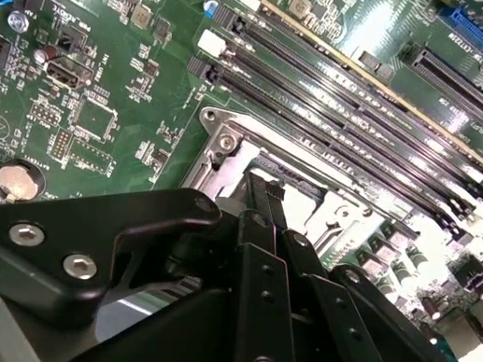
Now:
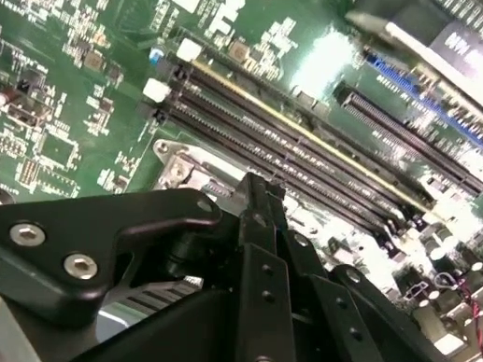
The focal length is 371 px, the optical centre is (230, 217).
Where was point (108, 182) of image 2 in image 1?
[147, 156]
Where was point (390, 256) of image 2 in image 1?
[455, 239]
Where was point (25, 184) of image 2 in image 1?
[57, 158]
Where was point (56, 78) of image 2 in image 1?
[99, 37]
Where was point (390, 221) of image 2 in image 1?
[453, 201]
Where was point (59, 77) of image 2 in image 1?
[102, 36]
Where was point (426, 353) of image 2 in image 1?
on the gripper
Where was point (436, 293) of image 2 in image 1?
out of view
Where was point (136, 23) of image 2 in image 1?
out of view
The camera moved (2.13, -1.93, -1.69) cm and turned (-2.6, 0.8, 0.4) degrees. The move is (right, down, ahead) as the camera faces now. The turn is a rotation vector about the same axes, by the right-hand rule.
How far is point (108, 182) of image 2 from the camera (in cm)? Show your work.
Same point in image 1: (147, 156)
Lens distortion: small
Without the rotation = (147, 156) rotated by (2.6, -0.8, -0.4) degrees = (140, 139)
Disparity in y = 139 - 182 = -43 px
Pixels from centre = 139 - 217 = -78 px
Depth = (focal length * move down - pixels from centre * move ahead) / disparity = (371 * (-1.93) - (-78) * (-1.69)) / (-43) = (-716.03 - 131.82) / (-43) = -847.85 / (-43) = 19.7 cm
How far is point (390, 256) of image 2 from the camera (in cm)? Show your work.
Same point in image 1: (455, 239)
Lens distortion: small
Without the rotation = (455, 239) rotated by (2.6, -0.8, -0.4) degrees = (448, 220)
Disparity in x = 448 - 390 = 58 px
Pixels from centre = 448 - 230 = 218 px
Depth = (focal length * move right - pixels from centre * move ahead) / disparity = (371 * 2.13 - 218 * (-1.69)) / 58 = (790.23 - (-368.42)) / 58 = 1158.65 / 58 = 20.0 cm
